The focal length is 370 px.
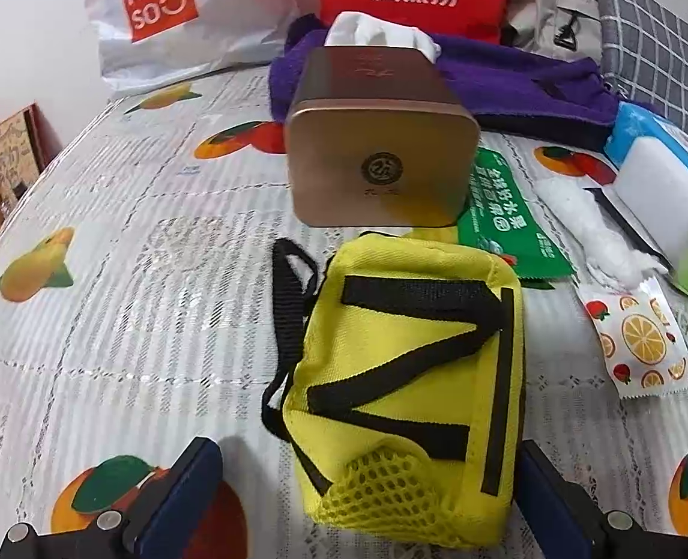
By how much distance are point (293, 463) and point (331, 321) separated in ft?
0.163

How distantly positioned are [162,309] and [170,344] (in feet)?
0.066

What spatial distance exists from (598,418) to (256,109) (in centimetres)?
31.2

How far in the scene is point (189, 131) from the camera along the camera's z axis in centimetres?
26.6

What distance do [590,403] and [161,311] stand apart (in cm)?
18.3

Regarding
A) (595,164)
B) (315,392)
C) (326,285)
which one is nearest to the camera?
(315,392)

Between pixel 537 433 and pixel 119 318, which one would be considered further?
pixel 119 318

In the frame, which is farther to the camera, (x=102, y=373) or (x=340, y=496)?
(x=102, y=373)

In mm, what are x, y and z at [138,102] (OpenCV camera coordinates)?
(-229, -208, 335)

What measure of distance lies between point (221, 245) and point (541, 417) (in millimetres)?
159

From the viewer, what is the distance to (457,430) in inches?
3.73

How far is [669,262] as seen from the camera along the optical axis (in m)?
0.175

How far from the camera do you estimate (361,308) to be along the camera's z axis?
0.131 metres

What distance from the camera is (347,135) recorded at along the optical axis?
144mm

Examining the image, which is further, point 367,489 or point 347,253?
point 347,253

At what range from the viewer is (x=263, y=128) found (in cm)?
25.5

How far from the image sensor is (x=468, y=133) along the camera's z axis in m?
0.142

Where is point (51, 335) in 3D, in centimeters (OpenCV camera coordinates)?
(-14.7, 2.0, 14.0)

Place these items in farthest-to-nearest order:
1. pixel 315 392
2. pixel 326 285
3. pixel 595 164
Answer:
pixel 595 164 > pixel 326 285 > pixel 315 392

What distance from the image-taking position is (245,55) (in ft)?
1.167

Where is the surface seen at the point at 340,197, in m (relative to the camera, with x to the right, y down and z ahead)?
(-0.002, -0.038, 0.168)

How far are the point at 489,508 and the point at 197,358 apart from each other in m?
0.113

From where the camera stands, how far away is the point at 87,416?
0.115 m
